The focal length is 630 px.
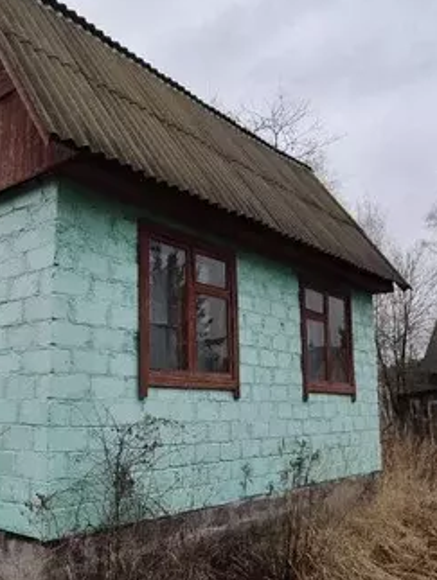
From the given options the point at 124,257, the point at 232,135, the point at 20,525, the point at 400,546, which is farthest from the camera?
the point at 232,135

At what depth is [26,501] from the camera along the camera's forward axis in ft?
15.8

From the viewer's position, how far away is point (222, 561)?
6.41 meters

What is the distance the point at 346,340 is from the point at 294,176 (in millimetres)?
3078

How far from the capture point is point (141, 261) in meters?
5.98

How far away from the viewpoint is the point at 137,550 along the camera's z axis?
5.48 metres

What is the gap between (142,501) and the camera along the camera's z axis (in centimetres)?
559

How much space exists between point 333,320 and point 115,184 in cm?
531

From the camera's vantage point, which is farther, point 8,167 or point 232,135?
point 232,135

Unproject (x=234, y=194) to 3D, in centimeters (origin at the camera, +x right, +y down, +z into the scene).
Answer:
(14, -112, 748)

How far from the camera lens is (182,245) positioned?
263 inches

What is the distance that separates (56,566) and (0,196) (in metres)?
3.33

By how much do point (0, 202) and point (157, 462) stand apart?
2888mm

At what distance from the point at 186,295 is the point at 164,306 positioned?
1.17 feet

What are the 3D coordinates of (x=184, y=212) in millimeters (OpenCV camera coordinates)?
(-395, -818, 6649)

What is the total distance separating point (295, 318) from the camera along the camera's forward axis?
8.83m

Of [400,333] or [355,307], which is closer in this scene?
[355,307]

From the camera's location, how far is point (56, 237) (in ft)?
16.9

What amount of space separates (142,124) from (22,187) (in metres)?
1.82

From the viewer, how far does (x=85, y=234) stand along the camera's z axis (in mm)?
5436

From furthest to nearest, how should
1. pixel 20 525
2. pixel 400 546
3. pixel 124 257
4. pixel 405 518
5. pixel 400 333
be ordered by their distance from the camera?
1. pixel 400 333
2. pixel 405 518
3. pixel 400 546
4. pixel 124 257
5. pixel 20 525

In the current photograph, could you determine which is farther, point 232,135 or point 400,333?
point 400,333

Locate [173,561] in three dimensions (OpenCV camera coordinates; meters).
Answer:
(-0.43, 2.46, 5.61)
